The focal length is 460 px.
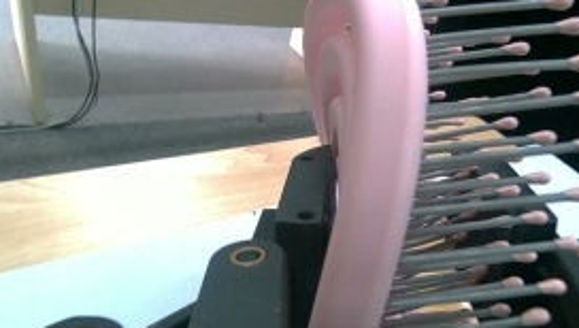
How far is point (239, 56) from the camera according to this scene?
210.6 centimetres

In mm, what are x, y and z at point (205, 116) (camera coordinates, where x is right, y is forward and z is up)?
(-289, 1687, 168)

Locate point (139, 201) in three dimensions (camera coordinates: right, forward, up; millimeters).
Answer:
(-111, 364, -28)

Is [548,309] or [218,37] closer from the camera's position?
[548,309]

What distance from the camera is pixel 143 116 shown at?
1620 millimetres

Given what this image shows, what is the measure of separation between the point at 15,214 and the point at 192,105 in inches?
56.16

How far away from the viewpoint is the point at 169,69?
6.219 feet

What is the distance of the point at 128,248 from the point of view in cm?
30.4

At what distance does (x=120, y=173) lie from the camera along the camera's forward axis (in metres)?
0.385

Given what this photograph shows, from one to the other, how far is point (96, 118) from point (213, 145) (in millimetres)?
376

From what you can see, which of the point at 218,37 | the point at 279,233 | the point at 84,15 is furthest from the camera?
the point at 218,37

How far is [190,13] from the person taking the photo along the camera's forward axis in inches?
57.13

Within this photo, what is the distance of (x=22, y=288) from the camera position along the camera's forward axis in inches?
10.59

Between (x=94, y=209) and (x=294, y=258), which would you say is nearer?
(x=294, y=258)

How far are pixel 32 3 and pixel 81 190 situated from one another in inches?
45.33

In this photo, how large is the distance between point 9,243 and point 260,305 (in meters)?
0.303

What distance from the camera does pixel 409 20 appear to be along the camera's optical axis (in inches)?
2.50

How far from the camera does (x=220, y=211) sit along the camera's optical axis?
0.369 metres

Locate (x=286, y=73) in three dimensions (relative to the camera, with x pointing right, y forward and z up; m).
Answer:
(-0.007, 2.074, 0.399)

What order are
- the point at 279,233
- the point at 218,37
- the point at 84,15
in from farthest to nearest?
the point at 218,37 → the point at 84,15 → the point at 279,233

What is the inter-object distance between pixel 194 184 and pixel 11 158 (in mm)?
1178

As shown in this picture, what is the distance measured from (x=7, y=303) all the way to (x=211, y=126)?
1.406 m
